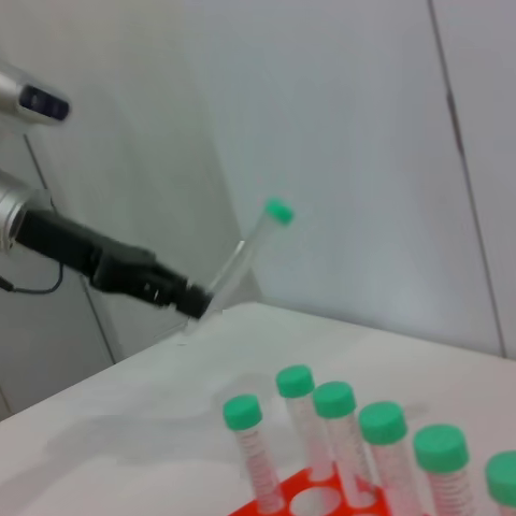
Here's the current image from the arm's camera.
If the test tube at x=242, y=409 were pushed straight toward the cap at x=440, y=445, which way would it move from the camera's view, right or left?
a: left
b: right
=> b: right
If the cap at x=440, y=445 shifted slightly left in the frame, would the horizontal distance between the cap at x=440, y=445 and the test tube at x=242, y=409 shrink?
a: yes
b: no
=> a: yes
